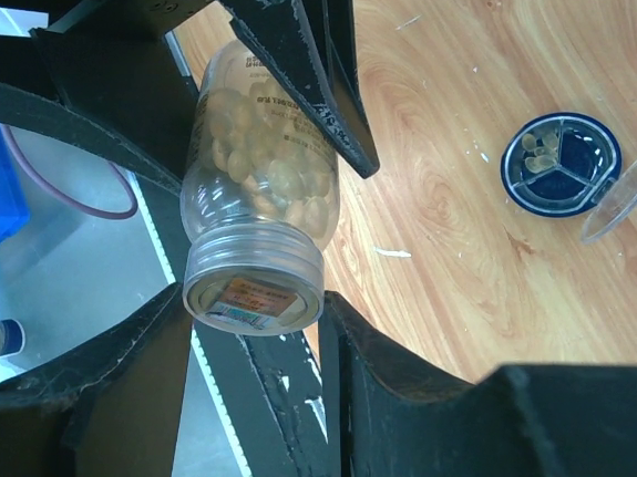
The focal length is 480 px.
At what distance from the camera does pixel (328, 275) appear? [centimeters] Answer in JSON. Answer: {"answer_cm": 44.3}
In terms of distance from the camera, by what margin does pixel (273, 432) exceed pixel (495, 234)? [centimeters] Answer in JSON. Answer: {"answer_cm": 8.1}
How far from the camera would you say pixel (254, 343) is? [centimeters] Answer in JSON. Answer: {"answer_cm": 47.6}
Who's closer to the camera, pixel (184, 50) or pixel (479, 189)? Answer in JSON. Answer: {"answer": "pixel (479, 189)"}
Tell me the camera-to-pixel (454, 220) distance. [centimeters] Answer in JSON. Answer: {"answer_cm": 39.8}
